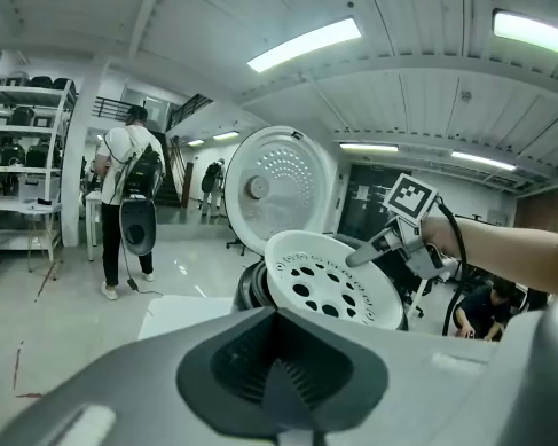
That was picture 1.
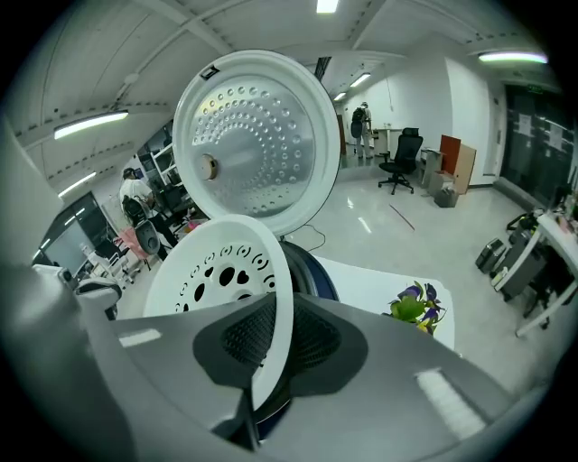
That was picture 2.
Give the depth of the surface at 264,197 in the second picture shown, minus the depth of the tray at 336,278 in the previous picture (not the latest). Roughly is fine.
-9cm
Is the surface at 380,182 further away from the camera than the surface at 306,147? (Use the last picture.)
yes
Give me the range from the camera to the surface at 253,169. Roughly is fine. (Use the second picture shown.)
about 18cm
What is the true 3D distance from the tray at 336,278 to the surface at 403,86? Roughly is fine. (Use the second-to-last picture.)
about 275cm
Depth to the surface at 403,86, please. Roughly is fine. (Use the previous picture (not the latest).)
about 162cm
